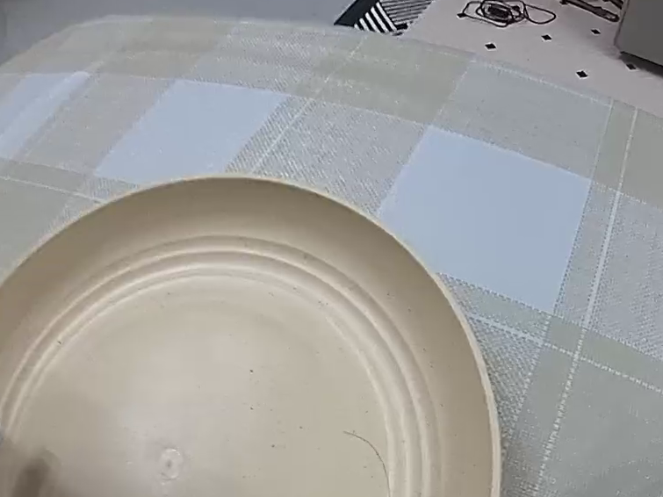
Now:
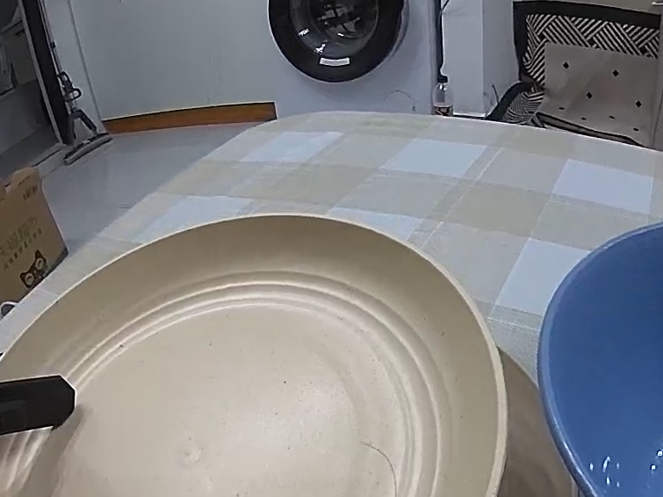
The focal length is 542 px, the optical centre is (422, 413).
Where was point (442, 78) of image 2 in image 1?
out of view
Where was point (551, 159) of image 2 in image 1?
[395, 134]
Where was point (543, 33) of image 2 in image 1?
out of view
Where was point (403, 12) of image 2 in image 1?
out of view
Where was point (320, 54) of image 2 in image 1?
out of view
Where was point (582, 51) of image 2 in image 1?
out of view
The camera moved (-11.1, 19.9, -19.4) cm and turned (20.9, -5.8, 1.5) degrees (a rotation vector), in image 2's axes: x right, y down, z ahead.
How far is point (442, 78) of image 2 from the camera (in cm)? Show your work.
Same point in image 1: out of view, so can't triangulate
Estimated depth ≈ 161.5 cm
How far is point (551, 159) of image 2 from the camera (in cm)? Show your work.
Same point in image 1: (395, 134)
Lens distortion: too large to triangulate
Estimated depth ≈ 46.1 cm
